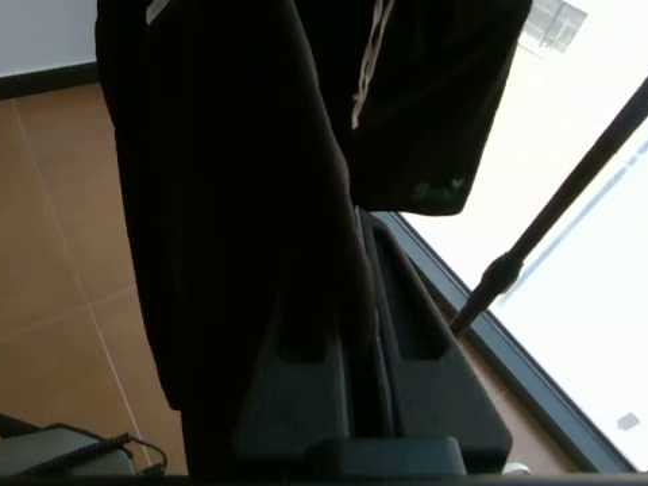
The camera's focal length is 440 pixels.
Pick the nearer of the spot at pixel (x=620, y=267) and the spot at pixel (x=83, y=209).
The spot at pixel (x=620, y=267)
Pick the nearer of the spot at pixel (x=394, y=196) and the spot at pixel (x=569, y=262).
The spot at pixel (x=394, y=196)
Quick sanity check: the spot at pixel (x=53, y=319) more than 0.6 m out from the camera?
Yes
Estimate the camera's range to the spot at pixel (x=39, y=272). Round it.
1.2 m
